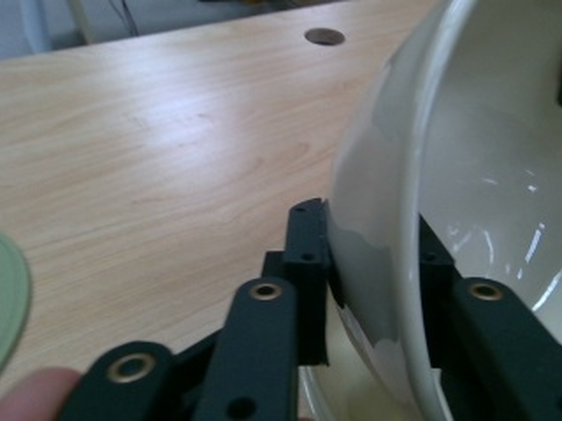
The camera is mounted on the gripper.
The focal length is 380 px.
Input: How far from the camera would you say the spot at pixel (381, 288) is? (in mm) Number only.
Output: 71
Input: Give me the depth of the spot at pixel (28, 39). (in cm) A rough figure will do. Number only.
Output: 171
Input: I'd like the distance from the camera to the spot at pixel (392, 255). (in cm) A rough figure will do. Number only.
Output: 7
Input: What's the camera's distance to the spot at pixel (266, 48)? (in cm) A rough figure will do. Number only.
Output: 43
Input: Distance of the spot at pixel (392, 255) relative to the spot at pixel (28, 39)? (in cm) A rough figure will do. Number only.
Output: 210
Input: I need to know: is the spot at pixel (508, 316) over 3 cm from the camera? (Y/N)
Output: Y
